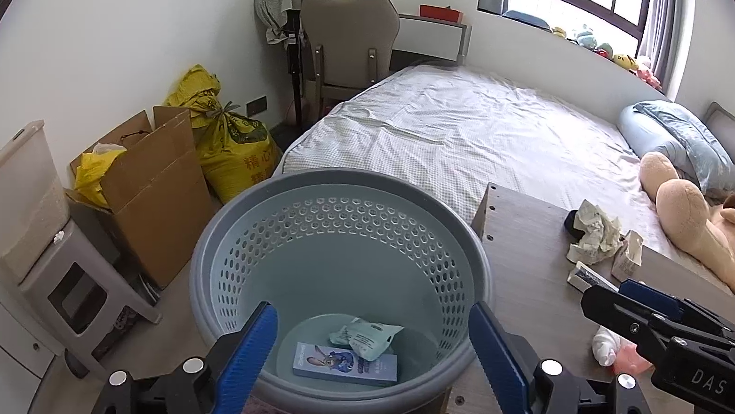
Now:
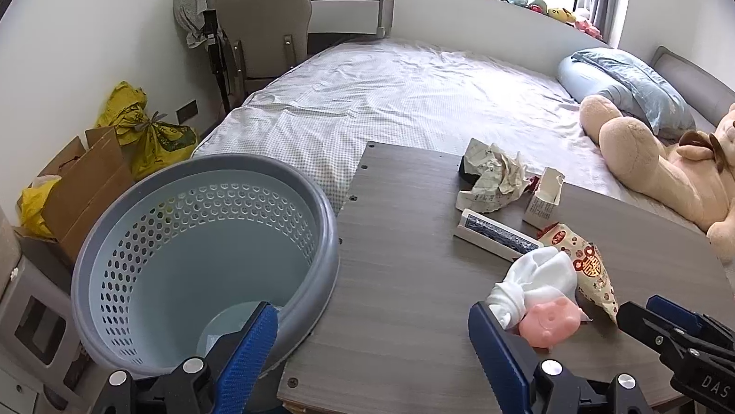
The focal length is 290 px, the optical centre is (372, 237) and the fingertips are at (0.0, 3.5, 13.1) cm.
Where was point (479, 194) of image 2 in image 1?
[587, 250]
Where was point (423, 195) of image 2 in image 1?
[540, 243]
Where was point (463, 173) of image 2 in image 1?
[571, 227]
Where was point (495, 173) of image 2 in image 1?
[600, 233]
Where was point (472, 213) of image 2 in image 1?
[583, 265]
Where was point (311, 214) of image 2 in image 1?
[459, 246]
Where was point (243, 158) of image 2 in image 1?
[381, 177]
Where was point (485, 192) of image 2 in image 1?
[592, 249]
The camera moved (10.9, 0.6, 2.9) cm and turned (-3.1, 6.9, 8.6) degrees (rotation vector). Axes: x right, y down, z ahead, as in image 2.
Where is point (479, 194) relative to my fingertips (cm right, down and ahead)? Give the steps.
Match in image 1: (587, 250)
Lens distortion: too large to triangulate
Depth: about 26.9 cm
Right of the camera: about 10.5 cm
Down from the camera: about -4.2 cm
Offset = (right, down, depth) - fingertips = (10.5, -4.2, 26.9) - (0.0, 3.5, 13.1) = (10.5, -7.7, 13.8) cm
Between the fingers? no
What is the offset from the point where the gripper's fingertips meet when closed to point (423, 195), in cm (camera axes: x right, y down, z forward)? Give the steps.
Match in image 1: (540, 243)
Lens distortion: too large to triangulate
Depth: about 29.9 cm
Right of the camera: about 5.4 cm
Down from the camera: about -4.4 cm
Offset = (right, down, depth) - fingertips = (5.4, -4.4, 29.9) - (0.0, 3.5, 13.1) = (5.4, -7.9, 16.8) cm
Between the fingers? no
